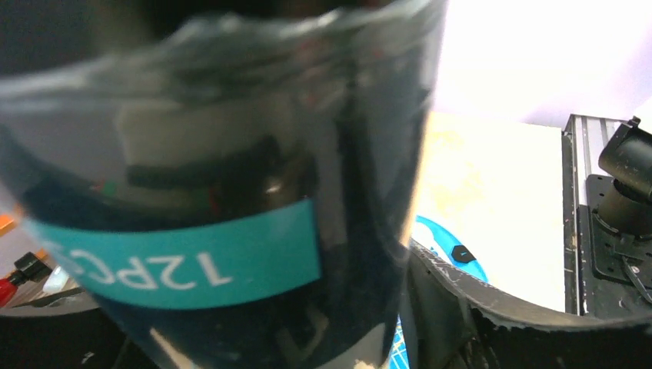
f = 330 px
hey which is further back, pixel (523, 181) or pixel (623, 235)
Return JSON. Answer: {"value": "pixel (523, 181)"}
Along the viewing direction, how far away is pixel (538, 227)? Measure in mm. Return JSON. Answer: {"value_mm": 461}
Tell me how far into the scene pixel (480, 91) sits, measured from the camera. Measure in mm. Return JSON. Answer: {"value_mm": 695}
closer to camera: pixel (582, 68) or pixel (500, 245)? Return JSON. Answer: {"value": "pixel (500, 245)"}
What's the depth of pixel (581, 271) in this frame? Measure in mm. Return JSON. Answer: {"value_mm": 399}
